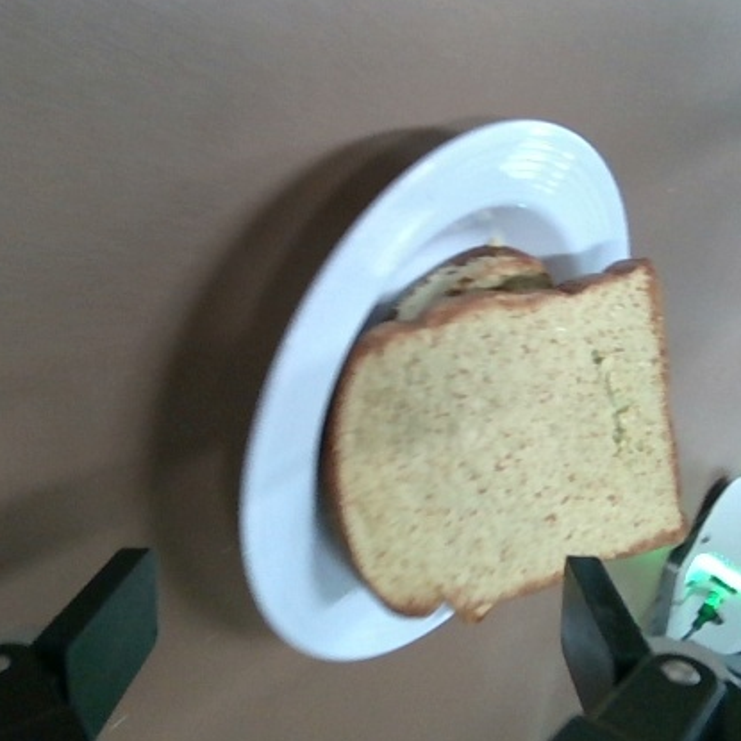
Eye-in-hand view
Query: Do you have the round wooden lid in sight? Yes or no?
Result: No.
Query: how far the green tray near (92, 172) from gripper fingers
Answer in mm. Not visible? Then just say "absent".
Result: absent
